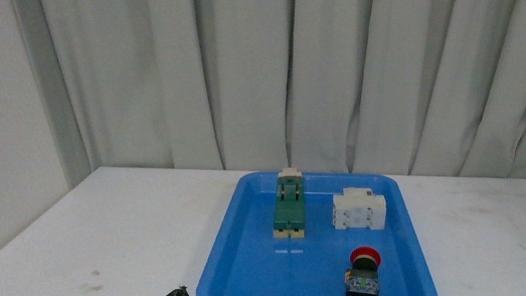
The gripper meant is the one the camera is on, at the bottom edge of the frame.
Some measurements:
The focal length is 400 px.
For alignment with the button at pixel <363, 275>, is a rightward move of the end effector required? yes
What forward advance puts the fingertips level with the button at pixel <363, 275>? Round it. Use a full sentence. Only counting the approach direction, the button at pixel <363, 275> is forward of the fingertip plane by 28 cm.
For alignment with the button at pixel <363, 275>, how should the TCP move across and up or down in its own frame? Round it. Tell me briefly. Move 5 cm to the right and 22 cm down.
